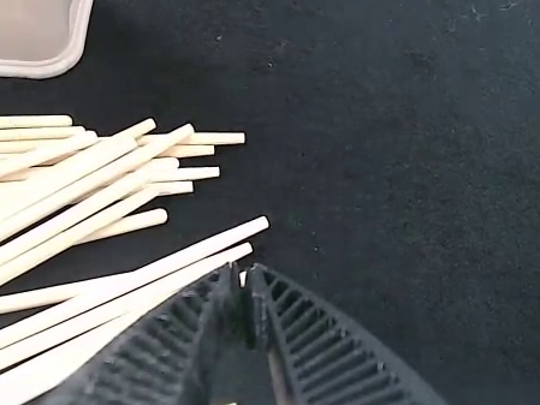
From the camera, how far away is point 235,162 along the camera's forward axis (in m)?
0.225

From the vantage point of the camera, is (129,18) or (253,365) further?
(129,18)

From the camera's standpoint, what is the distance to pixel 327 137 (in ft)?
0.771

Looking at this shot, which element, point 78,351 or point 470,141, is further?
point 470,141

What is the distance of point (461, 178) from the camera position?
23.0 centimetres

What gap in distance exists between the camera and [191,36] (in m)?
0.256

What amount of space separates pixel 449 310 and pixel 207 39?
0.160m

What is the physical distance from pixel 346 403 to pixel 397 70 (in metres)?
0.199

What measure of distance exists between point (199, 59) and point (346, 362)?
185mm

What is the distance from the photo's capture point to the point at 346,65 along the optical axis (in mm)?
255

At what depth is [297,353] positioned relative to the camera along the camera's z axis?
101 millimetres

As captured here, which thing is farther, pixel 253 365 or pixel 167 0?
pixel 167 0

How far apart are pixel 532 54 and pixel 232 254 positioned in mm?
183

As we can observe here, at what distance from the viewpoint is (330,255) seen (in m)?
0.209

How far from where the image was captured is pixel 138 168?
0.704 ft

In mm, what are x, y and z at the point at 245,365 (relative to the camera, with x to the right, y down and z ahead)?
(-8, 56, 189)

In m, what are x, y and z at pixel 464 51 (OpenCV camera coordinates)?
(0.096, -0.074, 0.265)

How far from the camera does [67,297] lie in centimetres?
19.0

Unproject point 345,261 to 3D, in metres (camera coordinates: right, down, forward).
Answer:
(0.029, 0.022, 0.209)

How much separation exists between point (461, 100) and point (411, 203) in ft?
0.207

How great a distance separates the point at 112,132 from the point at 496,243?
0.162 meters
